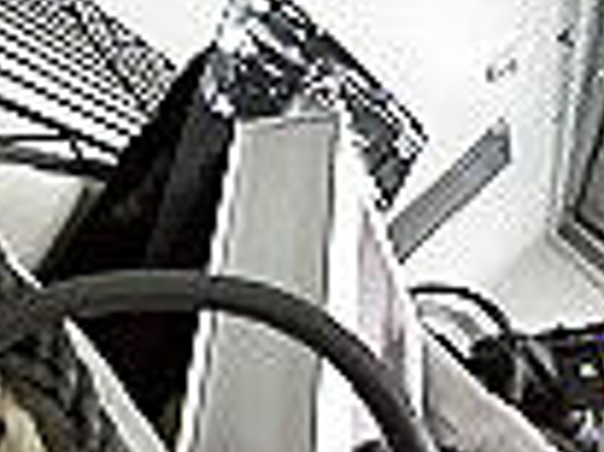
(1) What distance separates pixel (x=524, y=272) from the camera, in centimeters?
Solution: 357 cm
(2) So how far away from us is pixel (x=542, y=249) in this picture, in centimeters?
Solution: 362 cm
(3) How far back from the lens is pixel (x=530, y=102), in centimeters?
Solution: 165 cm
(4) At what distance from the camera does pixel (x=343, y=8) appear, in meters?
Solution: 0.87 m
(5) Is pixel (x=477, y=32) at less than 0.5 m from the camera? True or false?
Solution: False
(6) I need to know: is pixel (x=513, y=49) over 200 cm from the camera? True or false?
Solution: False
